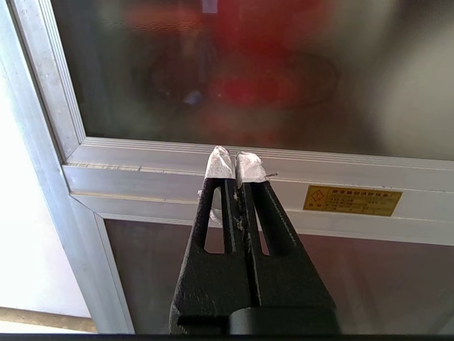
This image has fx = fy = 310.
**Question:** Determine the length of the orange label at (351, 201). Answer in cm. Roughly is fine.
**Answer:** I make the orange label at (351, 201) about 10 cm.

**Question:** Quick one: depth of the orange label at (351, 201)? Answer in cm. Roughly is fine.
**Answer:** Depth: 32 cm.

